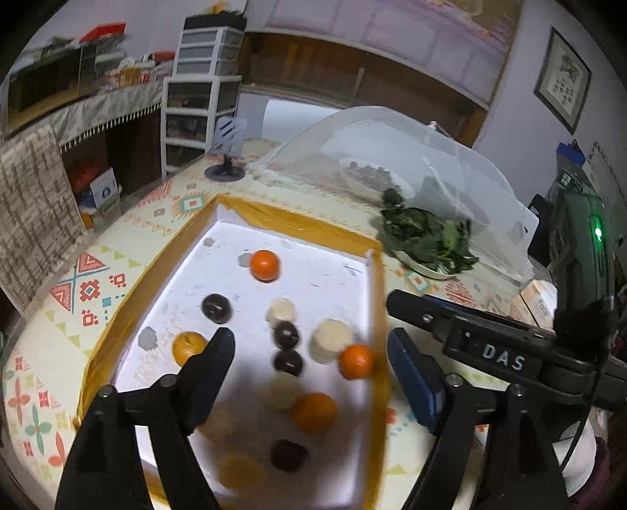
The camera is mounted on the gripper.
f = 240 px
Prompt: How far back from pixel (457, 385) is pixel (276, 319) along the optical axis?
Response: About 15.1 centimetres.

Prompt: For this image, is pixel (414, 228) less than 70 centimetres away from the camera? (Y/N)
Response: Y.

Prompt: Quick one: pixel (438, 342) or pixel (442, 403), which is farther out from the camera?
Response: I think pixel (438, 342).

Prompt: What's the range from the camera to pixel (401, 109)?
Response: Pixel (401, 109) sits about 114.4 centimetres away.

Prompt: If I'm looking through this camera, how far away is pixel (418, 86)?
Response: The depth is 101.1 centimetres.

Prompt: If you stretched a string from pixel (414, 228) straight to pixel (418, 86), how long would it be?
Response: Somewhere around 127.1 centimetres.

